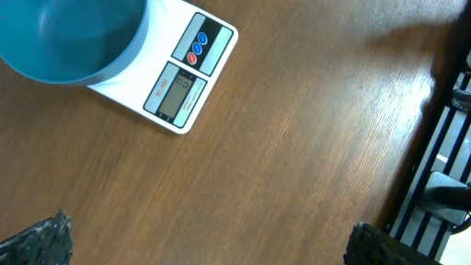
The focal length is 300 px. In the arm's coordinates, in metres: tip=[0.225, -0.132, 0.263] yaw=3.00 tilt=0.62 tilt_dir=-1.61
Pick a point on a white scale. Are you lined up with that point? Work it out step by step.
White scale: at (163, 86)
Spot straight below the gripper: (228, 194)
Error right in the picture ≈ -0.079 m
Error up in the picture ≈ 0.131 m
Picture right, in the arm's axes = (cos(yaw), sin(yaw)) = (cos(3.00), sin(3.00)) = (-0.990, 0.141)
Picture up, in the arm's axes = (-sin(yaw), cos(yaw)) = (-0.141, -0.990)
Move = error right × picture right + error up × picture up = -0.079 × (-0.990, 0.141) + 0.131 × (-0.141, -0.990) = (0.060, -0.141) m
New position = tip + move = (0.225, -0.132) + (0.060, -0.141) = (0.285, -0.273) m
Length of the move = √(0.060² + (-0.141)²) = 0.153 m
Lined up (within 0.02 m)? 0.153 ≥ 0.02, so no
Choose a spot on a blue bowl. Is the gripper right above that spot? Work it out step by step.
Blue bowl: at (67, 17)
Spot straight below the gripper: (228, 194)
Error right in the picture ≈ -0.196 m
Error up in the picture ≈ 0.212 m
Picture right, in the arm's axes = (cos(yaw), sin(yaw)) = (cos(3.00), sin(3.00)) = (-0.990, 0.141)
Picture up, in the arm's axes = (-sin(yaw), cos(yaw)) = (-0.141, -0.990)
Move = error right × picture right + error up × picture up = -0.196 × (-0.990, 0.141) + 0.212 × (-0.141, -0.990) = (0.164, -0.238) m
New position = tip + move = (0.225, -0.132) + (0.164, -0.238) = (0.389, -0.370) m
Length of the move = √(0.164² + (-0.238)²) = 0.289 m
Lined up (within 0.02 m)? 0.289 ≥ 0.02, so no
